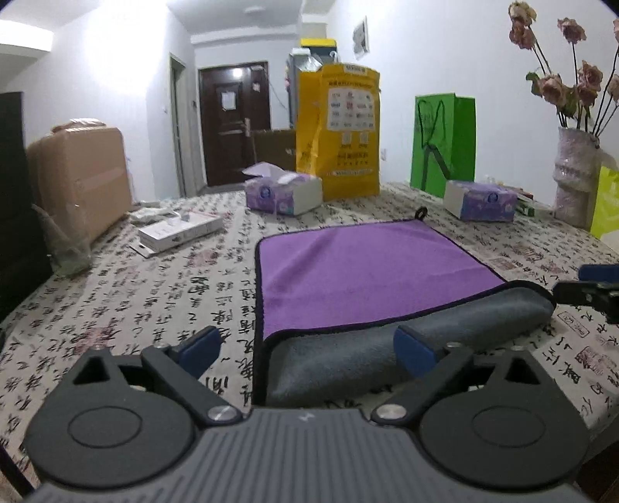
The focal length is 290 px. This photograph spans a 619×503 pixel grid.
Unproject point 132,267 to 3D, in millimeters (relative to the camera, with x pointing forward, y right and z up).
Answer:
(370, -260, -13)

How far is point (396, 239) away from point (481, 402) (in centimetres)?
37.2

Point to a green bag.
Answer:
(443,141)

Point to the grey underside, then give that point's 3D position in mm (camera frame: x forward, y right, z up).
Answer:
(348,348), at (197, 29, -64)

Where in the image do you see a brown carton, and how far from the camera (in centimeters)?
[83,178], 40.4 centimeters

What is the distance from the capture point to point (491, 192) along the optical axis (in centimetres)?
46.8

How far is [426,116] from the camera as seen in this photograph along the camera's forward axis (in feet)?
2.145

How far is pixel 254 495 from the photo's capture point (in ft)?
0.116

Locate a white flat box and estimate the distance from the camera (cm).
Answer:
(180, 230), 43.7 cm

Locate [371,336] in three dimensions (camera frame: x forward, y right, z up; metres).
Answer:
(0.211, 0.048, -0.059)

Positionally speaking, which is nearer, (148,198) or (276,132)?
(276,132)

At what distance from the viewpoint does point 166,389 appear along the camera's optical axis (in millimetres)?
68

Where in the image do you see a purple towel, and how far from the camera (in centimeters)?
[360,271], 33.1 centimeters

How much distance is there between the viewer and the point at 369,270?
1.094 ft

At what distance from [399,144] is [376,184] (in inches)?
49.95

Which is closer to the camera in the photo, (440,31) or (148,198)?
(440,31)

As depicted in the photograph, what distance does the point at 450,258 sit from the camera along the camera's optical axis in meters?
0.354

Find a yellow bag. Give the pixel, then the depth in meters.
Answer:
(337,131), 0.564 meters

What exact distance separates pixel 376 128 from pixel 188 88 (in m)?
4.257

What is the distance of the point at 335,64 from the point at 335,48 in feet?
9.695

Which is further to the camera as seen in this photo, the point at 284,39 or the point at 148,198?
the point at 284,39

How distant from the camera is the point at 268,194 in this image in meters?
0.550

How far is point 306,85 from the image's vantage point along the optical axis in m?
0.570
